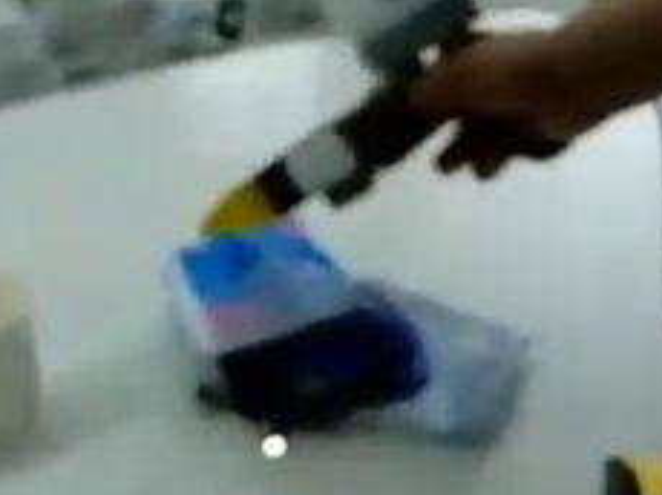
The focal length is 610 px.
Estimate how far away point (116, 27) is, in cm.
325.7
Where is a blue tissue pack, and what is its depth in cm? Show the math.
Location: (297, 343)
Endpoints: (300, 427), (367, 283)
Span in the image = sqrt((367 - 300)**2 + (427 - 283)**2) = 159 px
True span ~ 9.0 cm
Distance from the camera = focal length * true span / span in the image = 610 * 9.0 / 159 = 34.5 cm
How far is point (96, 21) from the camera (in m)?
2.926
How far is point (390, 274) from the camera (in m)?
0.471
